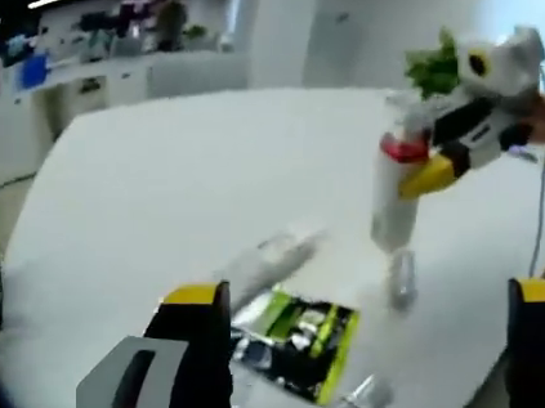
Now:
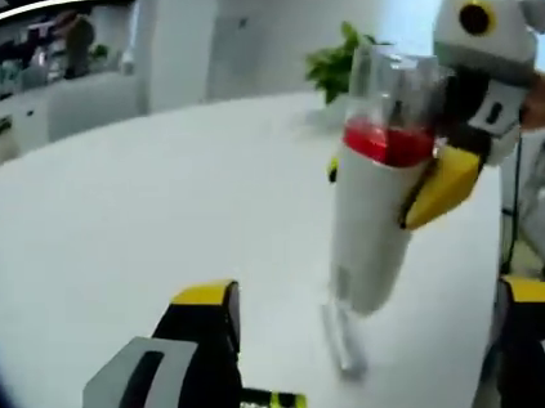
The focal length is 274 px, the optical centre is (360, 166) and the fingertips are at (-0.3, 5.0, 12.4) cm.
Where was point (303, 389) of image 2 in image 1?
[357, 307]
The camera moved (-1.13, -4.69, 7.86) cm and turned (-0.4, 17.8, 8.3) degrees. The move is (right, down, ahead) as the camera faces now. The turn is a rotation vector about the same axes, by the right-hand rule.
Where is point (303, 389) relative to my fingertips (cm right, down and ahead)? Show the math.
Same point in image 1: (357, 307)
Lens distortion: too large to triangulate
Estimated depth ~ 18.9 cm
Right of the camera ~ -5.3 cm
Down from the camera ~ 20.9 cm
Offset = (right, down, depth) - fingertips = (-5.3, 20.9, 18.9) - (-0.3, 5.0, 12.4) = (-5.0, 15.9, 6.5) cm
Between the fingers? no
